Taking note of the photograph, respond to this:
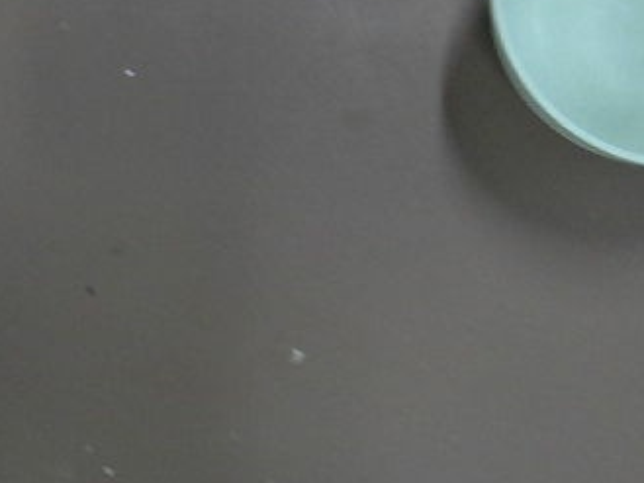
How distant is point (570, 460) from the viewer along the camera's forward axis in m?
0.37

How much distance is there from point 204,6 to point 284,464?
19.2cm

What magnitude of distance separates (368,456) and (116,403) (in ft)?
0.34

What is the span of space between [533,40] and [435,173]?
0.07m

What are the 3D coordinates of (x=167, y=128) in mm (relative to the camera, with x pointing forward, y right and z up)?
(373, -64, 47)

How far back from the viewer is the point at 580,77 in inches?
14.60

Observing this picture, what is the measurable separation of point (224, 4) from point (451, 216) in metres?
0.13

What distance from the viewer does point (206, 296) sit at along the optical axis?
37.0 centimetres

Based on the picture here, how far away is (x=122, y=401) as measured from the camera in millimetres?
367

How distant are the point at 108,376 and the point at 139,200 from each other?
7.3cm

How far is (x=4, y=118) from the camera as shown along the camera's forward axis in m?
0.37

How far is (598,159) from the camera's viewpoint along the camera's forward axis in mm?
378

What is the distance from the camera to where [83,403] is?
36.6 cm

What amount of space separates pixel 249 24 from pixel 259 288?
11.1 cm

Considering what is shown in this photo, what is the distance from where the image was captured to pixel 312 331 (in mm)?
371

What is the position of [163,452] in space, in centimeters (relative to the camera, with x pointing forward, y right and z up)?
(36.6, -6.4, -8.6)

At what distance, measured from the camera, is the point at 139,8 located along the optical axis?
376 mm

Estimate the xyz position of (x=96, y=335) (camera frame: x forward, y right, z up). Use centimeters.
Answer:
(36.8, -9.2, -3.9)
